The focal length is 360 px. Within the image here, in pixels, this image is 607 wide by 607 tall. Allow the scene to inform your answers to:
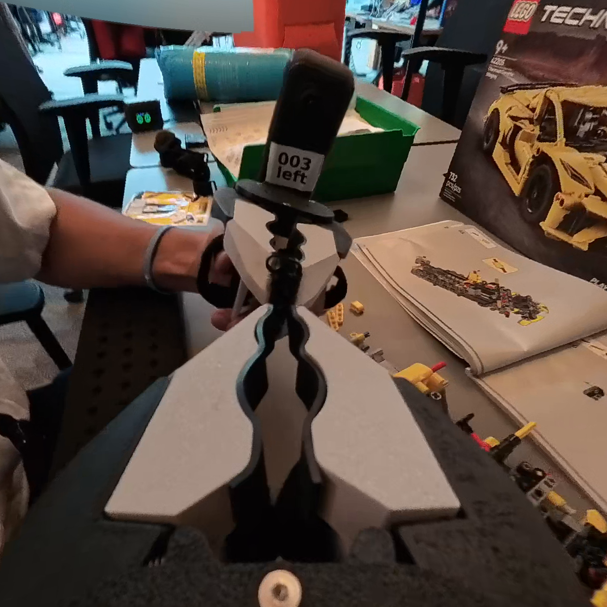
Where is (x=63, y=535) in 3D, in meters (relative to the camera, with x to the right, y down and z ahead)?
(-0.040, 0.039, 0.054)

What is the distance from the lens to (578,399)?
0.323m

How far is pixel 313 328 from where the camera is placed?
0.116 m

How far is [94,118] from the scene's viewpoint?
1508 millimetres

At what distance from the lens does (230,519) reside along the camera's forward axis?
0.065 metres

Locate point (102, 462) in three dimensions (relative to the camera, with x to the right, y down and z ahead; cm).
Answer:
(-4.1, 3.2, 6.7)

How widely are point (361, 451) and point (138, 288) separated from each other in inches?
14.84

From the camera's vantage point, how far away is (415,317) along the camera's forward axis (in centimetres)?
40.8

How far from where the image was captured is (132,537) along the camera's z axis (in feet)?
0.178

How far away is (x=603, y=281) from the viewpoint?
16.92 inches

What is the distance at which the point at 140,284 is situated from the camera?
38.9 centimetres

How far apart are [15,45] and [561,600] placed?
5.808 feet

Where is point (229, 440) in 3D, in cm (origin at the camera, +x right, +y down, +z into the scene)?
(-1.6, 3.0, 7.4)

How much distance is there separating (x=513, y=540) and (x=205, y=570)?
50 mm

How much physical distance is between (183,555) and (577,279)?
505mm

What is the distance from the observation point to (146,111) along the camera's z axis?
85.8 cm
